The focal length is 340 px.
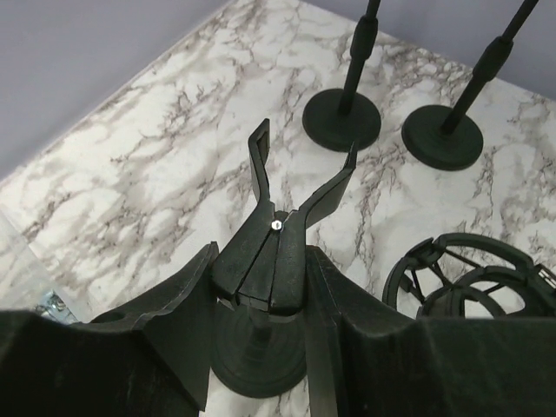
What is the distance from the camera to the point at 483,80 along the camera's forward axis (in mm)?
379

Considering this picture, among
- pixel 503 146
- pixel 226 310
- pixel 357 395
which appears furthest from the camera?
pixel 503 146

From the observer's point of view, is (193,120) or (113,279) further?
(193,120)

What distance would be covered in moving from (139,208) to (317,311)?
1.167 ft

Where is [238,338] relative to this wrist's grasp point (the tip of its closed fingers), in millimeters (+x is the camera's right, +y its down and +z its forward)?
(-33, 101, 173)

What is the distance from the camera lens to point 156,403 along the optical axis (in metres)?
0.067

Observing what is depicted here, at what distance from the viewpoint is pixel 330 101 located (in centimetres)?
47.7

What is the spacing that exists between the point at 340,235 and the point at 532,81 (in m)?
0.450

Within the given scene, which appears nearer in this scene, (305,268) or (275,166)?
(305,268)

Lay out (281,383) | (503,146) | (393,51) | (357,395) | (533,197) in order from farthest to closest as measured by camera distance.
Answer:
(393,51) > (503,146) > (533,197) > (281,383) > (357,395)

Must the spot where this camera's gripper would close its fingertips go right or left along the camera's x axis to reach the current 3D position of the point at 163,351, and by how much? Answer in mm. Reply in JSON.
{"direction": "left", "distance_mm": 16}

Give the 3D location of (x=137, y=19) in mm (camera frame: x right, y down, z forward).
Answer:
(-204, -276, 481)

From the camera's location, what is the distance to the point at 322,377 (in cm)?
8.5

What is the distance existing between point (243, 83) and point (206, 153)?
14.1 cm

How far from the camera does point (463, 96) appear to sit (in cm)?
40.9

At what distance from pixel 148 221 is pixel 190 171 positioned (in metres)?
0.083

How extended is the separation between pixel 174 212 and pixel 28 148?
214 millimetres

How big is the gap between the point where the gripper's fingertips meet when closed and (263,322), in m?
0.197

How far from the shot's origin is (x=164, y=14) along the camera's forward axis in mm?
518

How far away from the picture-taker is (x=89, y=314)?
13.32 inches

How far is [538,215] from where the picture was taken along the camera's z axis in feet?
1.387

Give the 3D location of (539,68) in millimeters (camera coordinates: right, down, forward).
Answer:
(418, -233, 544)

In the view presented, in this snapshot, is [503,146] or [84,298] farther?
[503,146]

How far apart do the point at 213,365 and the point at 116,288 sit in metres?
0.130

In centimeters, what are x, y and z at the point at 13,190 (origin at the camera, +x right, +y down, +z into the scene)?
(-32.0, -2.6, 40.4)

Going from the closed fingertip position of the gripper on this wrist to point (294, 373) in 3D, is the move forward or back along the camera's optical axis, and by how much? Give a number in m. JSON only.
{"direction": "forward", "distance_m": 0.164}

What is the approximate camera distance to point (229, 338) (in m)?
0.323
